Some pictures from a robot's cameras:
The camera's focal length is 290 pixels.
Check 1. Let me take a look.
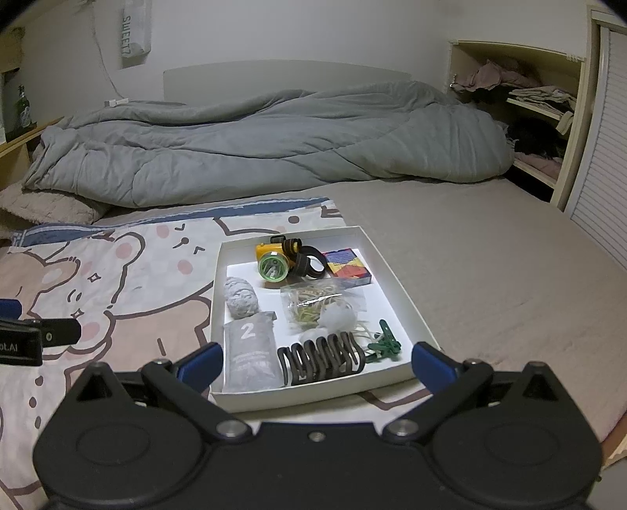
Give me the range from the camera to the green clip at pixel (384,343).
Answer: Estimated at 364 millimetres.
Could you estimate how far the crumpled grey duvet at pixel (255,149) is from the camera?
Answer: It's roughly 784 millimetres from the lens.
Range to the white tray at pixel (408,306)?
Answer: Looks like 400 millimetres.
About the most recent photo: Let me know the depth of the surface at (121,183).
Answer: I'd say 665 millimetres.
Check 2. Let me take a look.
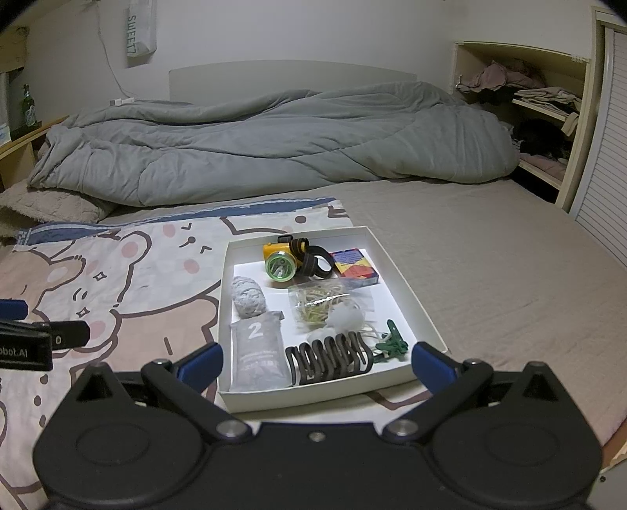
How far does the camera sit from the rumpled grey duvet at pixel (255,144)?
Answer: The rumpled grey duvet at pixel (255,144) sits about 789 millimetres away.
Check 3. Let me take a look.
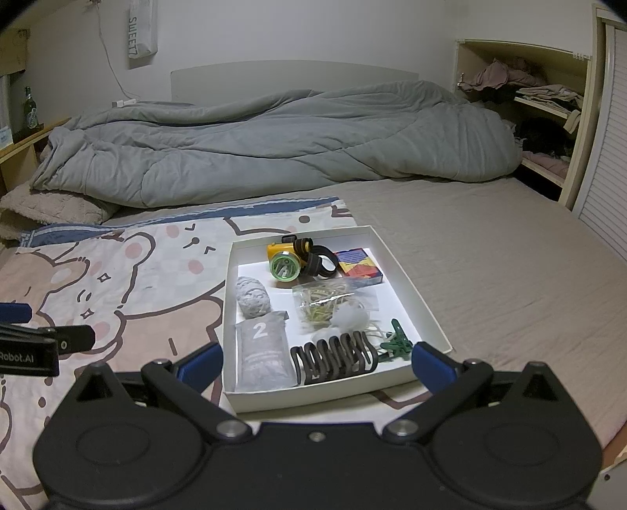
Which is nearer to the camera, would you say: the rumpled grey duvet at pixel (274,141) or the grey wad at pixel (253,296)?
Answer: It looks like the grey wad is nearer.
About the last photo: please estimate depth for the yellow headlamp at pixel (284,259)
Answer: Its depth is about 464 millimetres.
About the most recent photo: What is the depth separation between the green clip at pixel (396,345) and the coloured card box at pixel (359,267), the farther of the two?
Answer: The coloured card box at pixel (359,267) is farther by 142 millimetres.
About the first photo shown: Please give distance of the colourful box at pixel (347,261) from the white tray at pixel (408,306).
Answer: roughly 157 millimetres
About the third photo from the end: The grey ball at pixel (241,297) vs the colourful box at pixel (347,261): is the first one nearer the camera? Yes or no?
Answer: yes
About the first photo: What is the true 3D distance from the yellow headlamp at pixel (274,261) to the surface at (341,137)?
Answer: Estimated: 558 millimetres.
